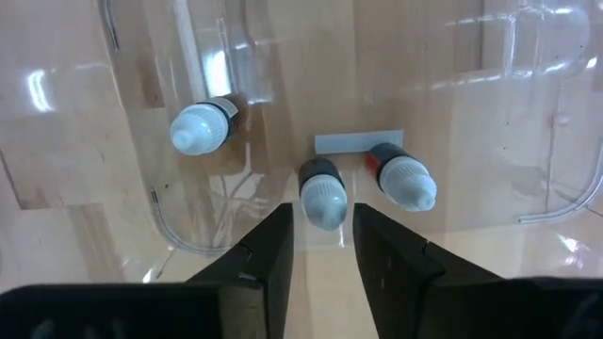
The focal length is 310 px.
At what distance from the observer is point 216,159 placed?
14.9 cm

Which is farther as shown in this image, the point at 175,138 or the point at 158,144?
the point at 158,144

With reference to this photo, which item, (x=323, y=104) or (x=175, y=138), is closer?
(x=175, y=138)

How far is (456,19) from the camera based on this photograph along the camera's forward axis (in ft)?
0.430

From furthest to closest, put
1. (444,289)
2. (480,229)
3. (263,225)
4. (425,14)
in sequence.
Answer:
(480,229) > (425,14) > (263,225) > (444,289)

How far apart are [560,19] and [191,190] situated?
7.28 inches

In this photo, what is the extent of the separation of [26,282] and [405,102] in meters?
0.224

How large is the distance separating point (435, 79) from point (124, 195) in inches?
6.32

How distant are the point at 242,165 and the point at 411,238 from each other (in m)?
0.094

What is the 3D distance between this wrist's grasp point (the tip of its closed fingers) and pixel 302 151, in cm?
4.8

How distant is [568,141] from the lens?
0.485ft

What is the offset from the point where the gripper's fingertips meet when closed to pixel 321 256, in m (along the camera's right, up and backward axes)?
(0.001, -0.029, -0.057)

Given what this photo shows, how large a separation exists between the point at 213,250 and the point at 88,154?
0.077 meters

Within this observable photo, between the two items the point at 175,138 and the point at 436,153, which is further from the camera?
the point at 436,153

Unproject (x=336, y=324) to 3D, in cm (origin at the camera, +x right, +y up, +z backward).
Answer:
(2.2, -9.2, -18.0)

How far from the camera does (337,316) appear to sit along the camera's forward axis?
178mm

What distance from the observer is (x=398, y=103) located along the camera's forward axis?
14.1cm

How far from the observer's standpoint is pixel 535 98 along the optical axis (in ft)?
0.464

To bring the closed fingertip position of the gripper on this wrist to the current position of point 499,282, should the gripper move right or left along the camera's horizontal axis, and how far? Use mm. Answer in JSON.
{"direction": "right", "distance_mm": 16}

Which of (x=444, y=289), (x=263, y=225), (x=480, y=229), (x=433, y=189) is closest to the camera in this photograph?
(x=444, y=289)

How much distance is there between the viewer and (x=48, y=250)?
0.535 feet

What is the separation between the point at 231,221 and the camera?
15.9 cm

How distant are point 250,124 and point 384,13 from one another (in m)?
0.076

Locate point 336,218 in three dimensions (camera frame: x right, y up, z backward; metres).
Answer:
(0.013, -0.018, -0.107)

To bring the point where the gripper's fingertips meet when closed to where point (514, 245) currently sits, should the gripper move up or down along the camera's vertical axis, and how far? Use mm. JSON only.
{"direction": "down", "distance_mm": 23}

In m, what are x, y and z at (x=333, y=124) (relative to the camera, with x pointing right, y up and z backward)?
(0.016, 0.021, -0.144)

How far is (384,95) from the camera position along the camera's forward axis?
14.1cm
